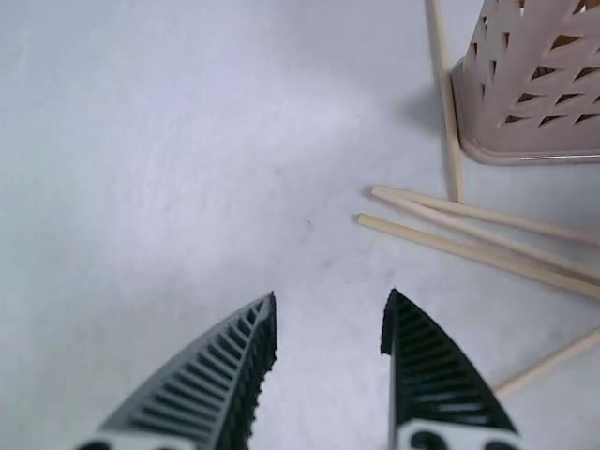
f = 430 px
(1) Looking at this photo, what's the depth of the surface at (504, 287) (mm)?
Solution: 185
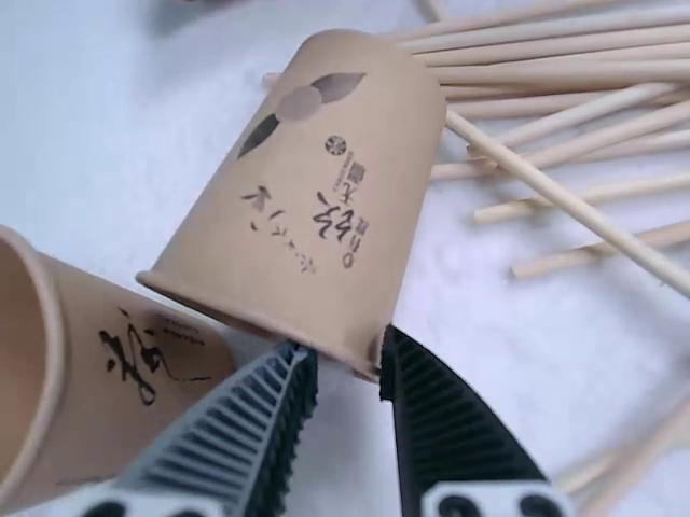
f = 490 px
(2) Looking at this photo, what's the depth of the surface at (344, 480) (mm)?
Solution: 154
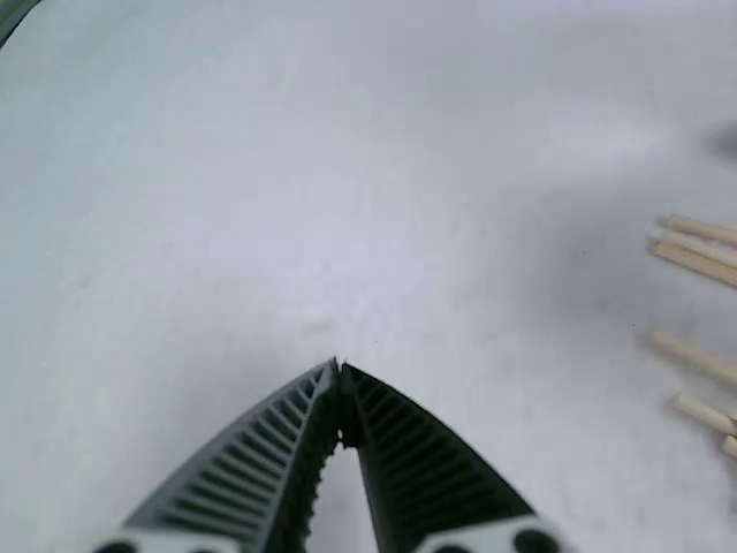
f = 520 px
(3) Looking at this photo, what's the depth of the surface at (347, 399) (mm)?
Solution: 120
